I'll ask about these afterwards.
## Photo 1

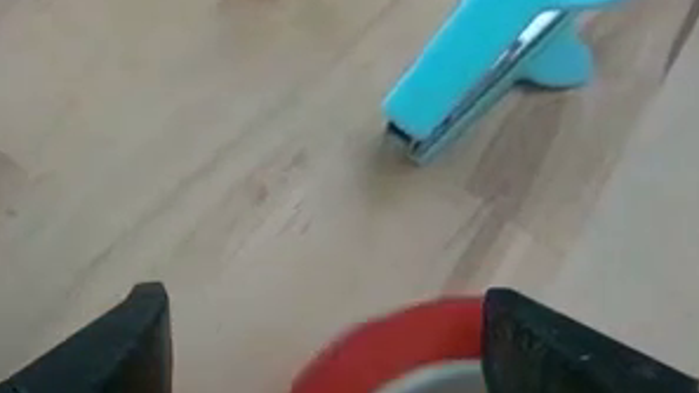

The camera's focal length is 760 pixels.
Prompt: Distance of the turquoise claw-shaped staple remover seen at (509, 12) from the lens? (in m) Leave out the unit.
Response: 0.140

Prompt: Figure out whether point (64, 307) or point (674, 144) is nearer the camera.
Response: point (64, 307)

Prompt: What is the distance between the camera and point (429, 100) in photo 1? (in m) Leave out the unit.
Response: 0.143

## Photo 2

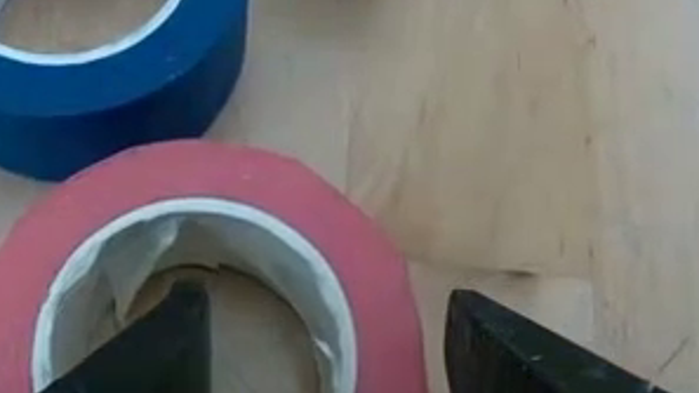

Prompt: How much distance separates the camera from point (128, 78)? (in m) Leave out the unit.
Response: 0.136

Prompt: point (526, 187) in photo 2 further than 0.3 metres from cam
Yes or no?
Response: No

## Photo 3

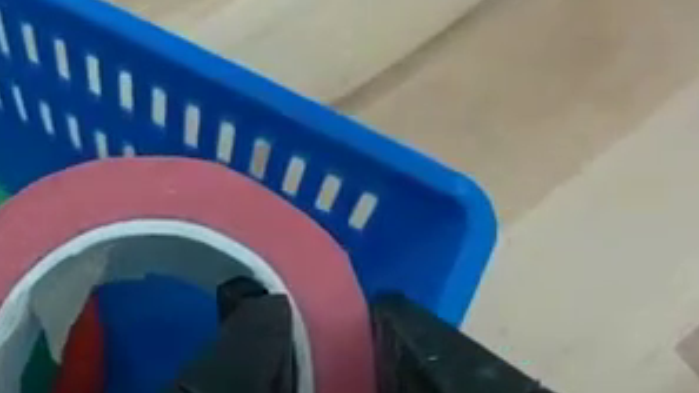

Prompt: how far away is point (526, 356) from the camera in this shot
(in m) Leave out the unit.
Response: 0.184

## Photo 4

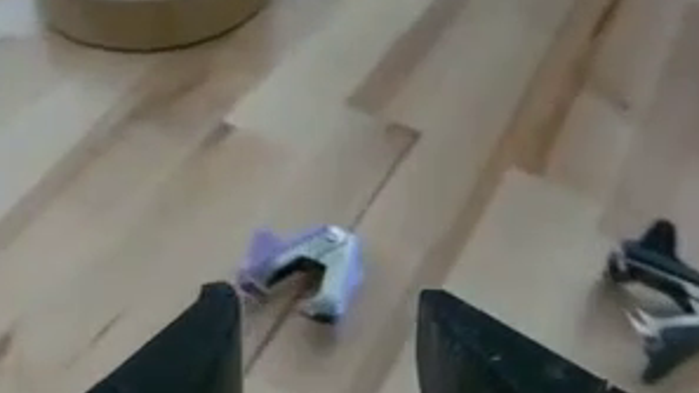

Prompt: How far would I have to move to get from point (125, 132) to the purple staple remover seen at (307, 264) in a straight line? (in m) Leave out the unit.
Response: 0.125

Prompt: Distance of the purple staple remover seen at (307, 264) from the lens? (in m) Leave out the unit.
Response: 0.303

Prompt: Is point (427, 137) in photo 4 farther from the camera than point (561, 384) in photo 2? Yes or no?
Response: Yes

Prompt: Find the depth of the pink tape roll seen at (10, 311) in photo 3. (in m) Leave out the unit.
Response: 0.097

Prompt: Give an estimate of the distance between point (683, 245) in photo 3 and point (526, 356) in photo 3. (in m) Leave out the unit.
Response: 0.050

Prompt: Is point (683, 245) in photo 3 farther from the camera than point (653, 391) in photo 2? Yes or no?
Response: Yes

